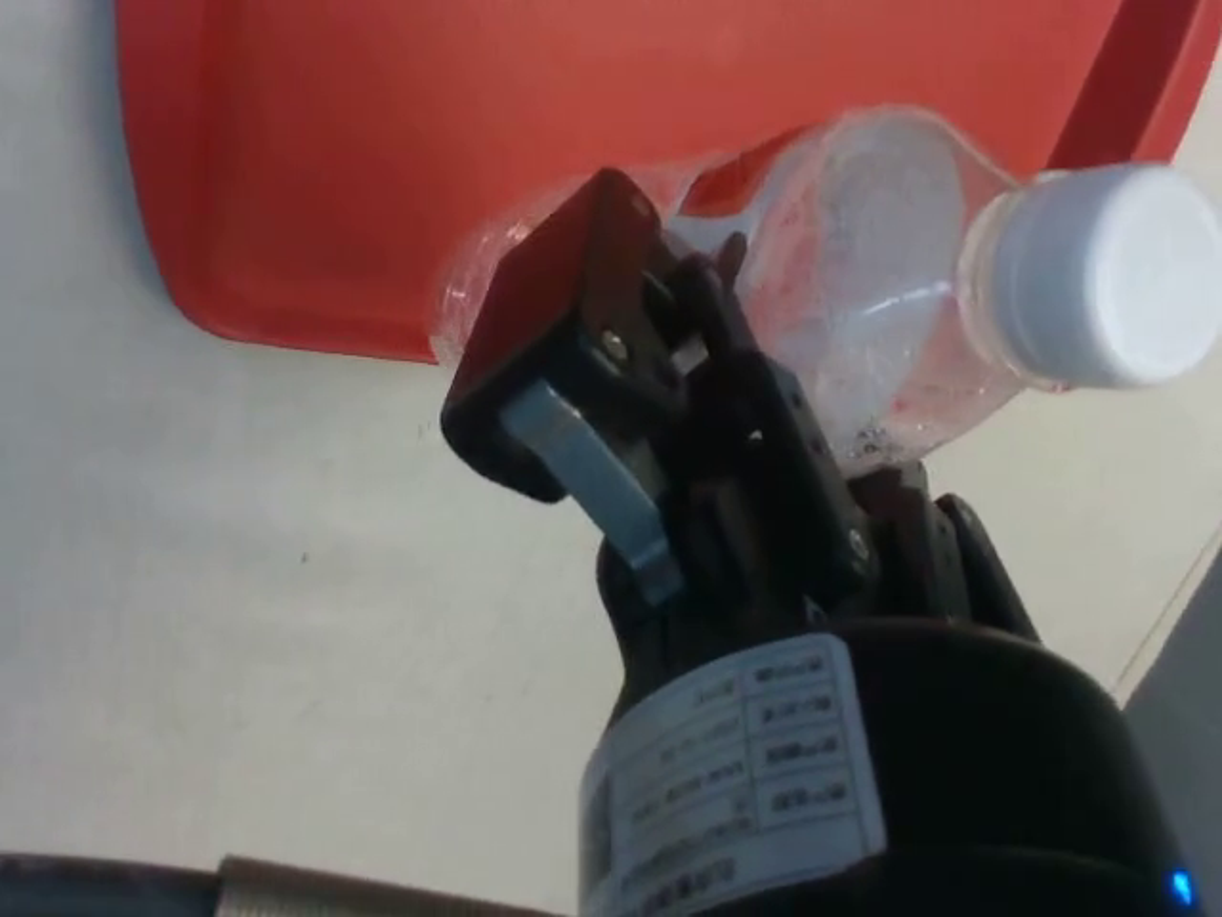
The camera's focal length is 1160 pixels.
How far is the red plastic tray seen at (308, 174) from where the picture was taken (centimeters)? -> 38.6 cm or so.
